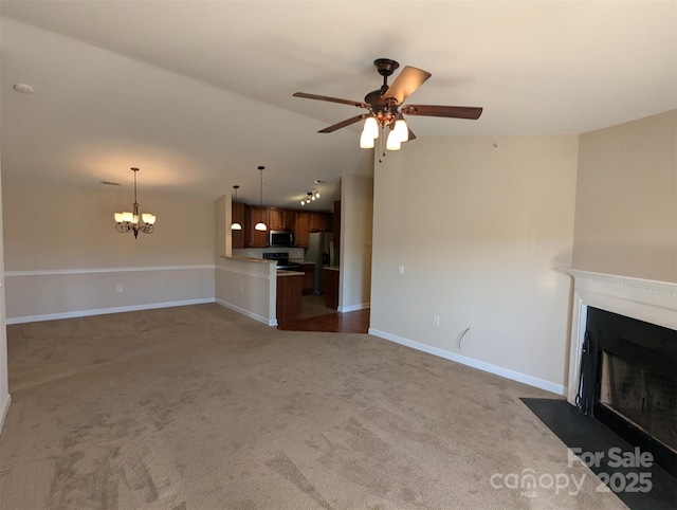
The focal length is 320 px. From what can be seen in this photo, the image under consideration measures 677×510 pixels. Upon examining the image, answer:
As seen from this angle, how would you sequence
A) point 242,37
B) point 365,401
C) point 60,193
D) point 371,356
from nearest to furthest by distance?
point 242,37, point 365,401, point 371,356, point 60,193

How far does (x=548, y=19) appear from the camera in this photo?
165 centimetres

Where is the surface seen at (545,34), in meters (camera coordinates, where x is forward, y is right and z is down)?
(1.76, 1.14, -1.22)

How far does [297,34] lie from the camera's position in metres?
2.03

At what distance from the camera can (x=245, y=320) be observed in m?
5.74

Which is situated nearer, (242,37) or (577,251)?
(242,37)

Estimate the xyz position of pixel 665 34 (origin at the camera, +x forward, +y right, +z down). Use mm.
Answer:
(1648, 1691, -1139)

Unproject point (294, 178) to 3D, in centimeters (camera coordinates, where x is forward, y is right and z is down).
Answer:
(621, -85, -149)

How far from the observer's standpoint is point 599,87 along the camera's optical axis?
86.9 inches

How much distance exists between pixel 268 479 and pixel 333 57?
111 inches

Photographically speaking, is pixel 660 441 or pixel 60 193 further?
pixel 60 193

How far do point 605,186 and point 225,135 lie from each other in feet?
13.9

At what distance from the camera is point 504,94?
2.52 meters

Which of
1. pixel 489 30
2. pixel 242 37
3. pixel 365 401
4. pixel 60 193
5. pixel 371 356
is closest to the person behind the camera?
pixel 489 30

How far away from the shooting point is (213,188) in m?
6.30

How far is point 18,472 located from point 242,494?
1.42 meters

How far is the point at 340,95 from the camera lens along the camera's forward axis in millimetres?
2939

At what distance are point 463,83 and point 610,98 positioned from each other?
41.6 inches

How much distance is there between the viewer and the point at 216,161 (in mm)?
5039

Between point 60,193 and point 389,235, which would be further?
point 60,193

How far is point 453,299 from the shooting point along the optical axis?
3.89 meters

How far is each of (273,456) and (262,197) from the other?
231 inches

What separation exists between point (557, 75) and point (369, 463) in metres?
2.87
